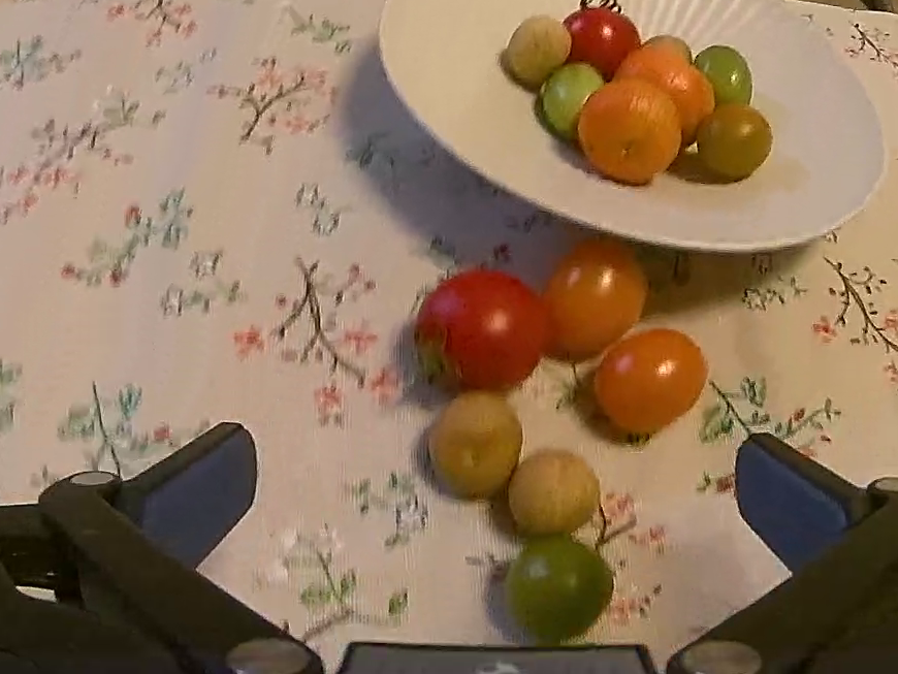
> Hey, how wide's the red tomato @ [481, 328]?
37 mm.
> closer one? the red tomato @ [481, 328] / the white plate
The red tomato.
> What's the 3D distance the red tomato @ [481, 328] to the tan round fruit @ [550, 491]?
49 mm.
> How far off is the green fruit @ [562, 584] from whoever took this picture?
177 mm.
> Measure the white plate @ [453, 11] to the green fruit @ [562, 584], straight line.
228 mm.
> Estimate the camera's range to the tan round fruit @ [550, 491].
193 mm.
